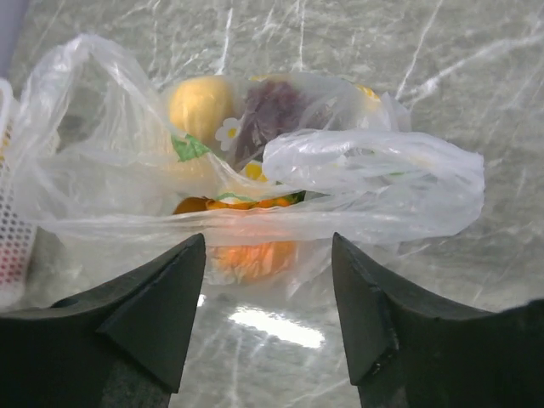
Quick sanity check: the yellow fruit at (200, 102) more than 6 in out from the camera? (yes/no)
Yes
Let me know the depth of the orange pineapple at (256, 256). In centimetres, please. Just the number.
28
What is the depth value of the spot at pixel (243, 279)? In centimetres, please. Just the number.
29
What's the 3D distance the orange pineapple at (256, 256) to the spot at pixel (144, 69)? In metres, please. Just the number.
0.38
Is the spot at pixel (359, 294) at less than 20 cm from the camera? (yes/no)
Yes
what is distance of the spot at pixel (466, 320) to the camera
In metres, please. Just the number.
0.04
